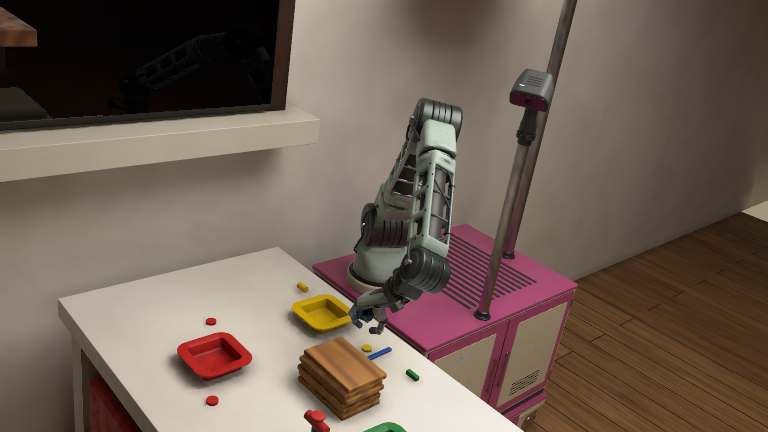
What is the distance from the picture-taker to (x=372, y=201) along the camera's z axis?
2375 millimetres

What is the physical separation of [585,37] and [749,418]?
171.0cm

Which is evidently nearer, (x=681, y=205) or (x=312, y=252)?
(x=312, y=252)

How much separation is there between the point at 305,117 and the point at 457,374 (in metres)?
0.855

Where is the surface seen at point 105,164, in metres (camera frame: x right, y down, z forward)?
(-0.614, -0.114, 1.511)

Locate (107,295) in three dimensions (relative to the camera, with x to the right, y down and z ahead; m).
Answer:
(-0.646, 0.186, 1.602)

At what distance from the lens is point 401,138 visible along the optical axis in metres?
2.346

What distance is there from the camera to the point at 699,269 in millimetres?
4120

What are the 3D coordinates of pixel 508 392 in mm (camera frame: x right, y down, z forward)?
(414, 586, 2277)

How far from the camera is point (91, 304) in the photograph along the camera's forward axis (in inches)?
61.42

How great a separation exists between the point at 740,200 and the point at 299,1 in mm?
4380

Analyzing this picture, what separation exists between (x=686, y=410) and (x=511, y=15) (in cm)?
173.7

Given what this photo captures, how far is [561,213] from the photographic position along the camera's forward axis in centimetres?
332.6

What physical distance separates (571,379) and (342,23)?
178.2 centimetres

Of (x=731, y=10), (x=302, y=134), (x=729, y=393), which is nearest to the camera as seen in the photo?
(x=302, y=134)

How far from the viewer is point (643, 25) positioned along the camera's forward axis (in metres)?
3.135

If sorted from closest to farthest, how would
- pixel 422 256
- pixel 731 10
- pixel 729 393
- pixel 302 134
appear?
pixel 422 256
pixel 302 134
pixel 729 393
pixel 731 10

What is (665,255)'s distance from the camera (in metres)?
4.236

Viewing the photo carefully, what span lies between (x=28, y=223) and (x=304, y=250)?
34.12 inches

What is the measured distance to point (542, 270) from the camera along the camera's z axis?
236.8 centimetres

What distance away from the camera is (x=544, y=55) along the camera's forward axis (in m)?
2.712

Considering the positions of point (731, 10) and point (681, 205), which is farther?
point (681, 205)

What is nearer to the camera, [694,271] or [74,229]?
[74,229]
